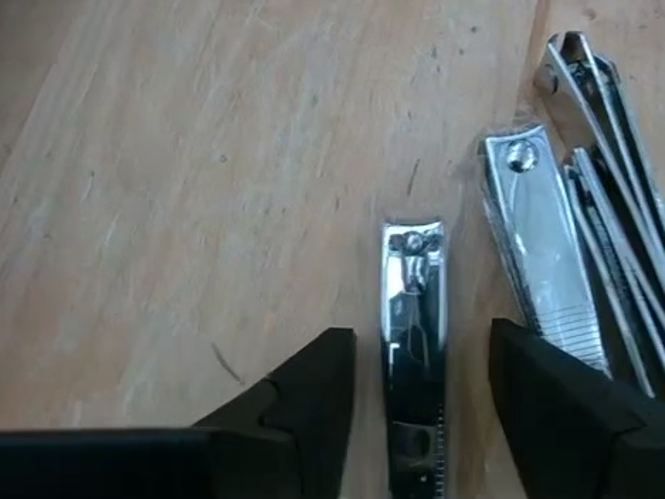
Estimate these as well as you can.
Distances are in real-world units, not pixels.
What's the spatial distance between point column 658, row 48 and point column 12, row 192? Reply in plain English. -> Close to 16.7 cm.
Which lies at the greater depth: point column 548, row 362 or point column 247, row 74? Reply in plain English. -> Point column 247, row 74 is further.
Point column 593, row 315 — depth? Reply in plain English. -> 8.9 cm, roughly.
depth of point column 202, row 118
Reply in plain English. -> The camera is 12.1 cm from point column 202, row 118.
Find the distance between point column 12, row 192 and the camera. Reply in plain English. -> Roughly 12.5 cm from the viewpoint.
